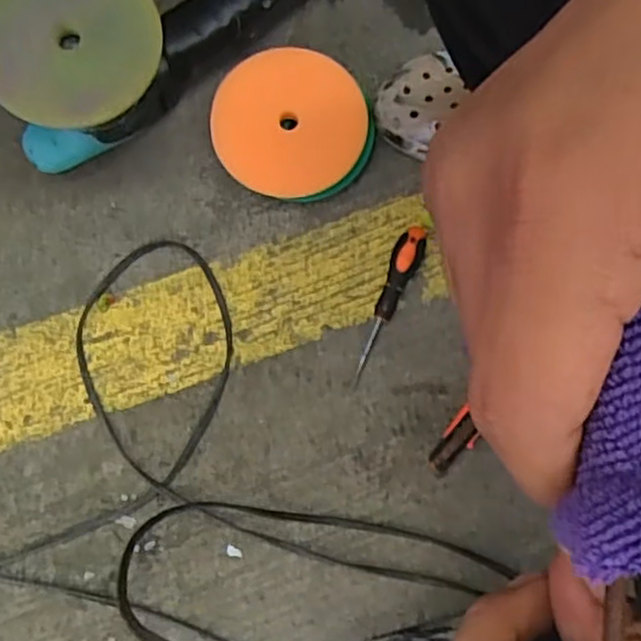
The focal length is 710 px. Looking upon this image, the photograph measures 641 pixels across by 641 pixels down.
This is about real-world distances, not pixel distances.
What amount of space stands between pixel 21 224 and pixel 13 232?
11 millimetres

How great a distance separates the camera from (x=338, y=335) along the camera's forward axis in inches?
26.62

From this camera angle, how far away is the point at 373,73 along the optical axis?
2.307ft

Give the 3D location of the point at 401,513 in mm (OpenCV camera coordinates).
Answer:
(75, 179, 658)

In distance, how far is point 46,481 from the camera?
64.7cm

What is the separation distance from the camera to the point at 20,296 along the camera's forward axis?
65.7 cm

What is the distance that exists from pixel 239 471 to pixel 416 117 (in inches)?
14.43

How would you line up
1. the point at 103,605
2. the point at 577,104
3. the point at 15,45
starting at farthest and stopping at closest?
the point at 103,605
the point at 15,45
the point at 577,104

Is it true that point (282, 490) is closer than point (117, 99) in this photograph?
No

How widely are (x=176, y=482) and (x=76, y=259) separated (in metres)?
0.23

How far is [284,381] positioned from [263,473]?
0.287 feet

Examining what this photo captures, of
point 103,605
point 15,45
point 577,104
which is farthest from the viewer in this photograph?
point 103,605

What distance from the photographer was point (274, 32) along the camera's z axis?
683 millimetres

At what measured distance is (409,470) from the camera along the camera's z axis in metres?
0.66

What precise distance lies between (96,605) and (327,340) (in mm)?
320

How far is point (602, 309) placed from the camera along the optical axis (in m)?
0.12

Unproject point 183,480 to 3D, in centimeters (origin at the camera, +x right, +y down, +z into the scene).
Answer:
(-12.7, 14.8, 65.1)

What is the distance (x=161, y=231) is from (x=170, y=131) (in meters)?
0.10

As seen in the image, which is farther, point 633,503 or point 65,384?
point 65,384

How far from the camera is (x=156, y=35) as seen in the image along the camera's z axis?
0.56 metres

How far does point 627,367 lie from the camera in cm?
13.2

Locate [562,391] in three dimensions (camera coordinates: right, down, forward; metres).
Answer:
(0.043, 0.013, 0.127)
